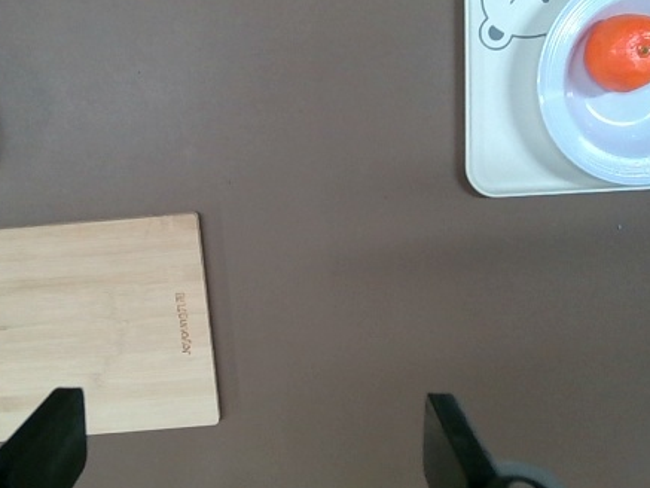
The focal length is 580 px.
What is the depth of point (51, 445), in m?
0.131
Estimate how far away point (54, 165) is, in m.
0.609
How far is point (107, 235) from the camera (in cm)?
60.8
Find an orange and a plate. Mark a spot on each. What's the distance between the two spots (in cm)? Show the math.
Orange: pixel (629, 48), depth ≈ 54.8 cm
Plate: pixel (649, 134), depth ≈ 61.5 cm
Offset across the image ≈ 9.6 cm
Depth offset = 61.5 − 54.8 = 6.7 cm
Total distance = √(offset across the image² + depth offset²) = √(9.6² + 6.7²) = 11.7 cm
